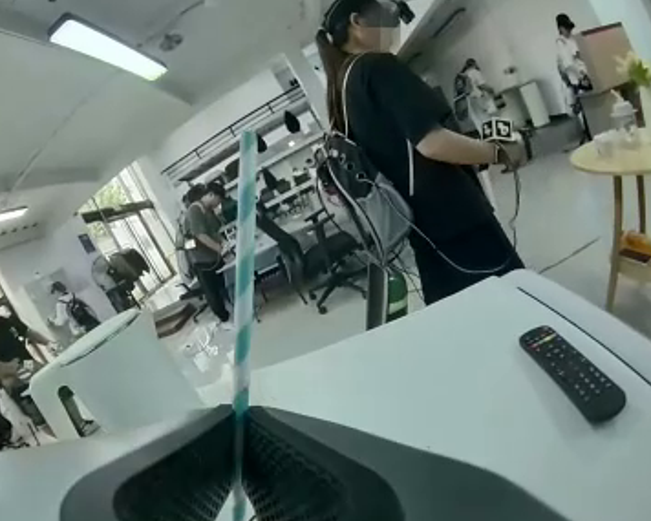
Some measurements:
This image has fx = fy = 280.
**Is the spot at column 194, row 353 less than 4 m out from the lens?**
yes

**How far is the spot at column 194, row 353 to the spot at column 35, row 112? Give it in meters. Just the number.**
2.95

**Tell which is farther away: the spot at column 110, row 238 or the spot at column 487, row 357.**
spot at column 110, row 238

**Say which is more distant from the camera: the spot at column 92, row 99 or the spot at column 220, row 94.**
spot at column 220, row 94

